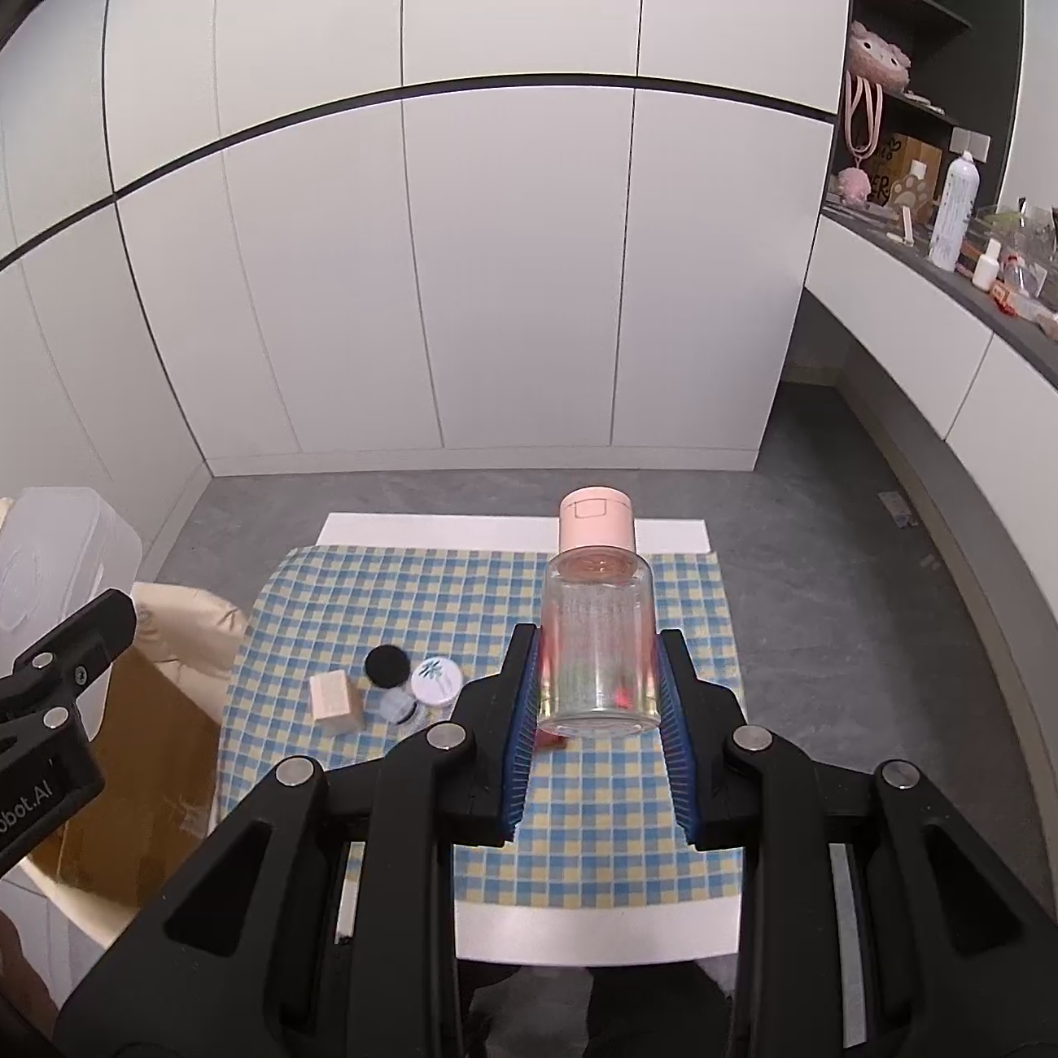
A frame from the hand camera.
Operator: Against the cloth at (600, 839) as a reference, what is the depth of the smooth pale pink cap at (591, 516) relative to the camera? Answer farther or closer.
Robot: Closer.
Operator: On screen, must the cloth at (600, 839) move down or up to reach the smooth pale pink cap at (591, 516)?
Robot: Up.
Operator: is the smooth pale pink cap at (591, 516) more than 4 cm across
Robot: No.
